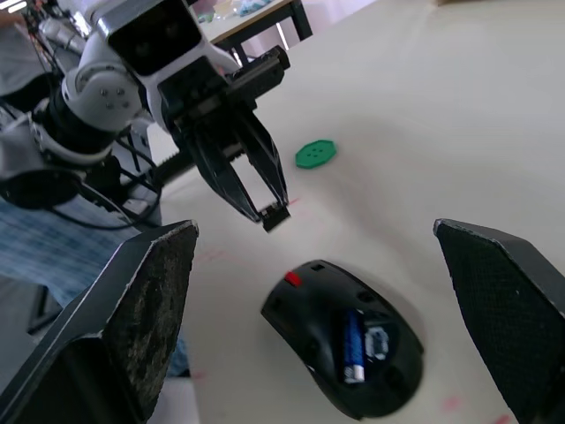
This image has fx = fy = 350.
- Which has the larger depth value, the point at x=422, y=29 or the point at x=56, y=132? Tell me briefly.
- The point at x=422, y=29, it's more distant.
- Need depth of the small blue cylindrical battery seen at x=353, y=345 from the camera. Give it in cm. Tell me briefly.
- Close to 17.7 cm.
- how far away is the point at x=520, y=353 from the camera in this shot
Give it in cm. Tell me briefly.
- The camera is 6.6 cm from the point at x=520, y=353.
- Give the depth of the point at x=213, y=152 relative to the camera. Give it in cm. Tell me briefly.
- It's 18.9 cm away.
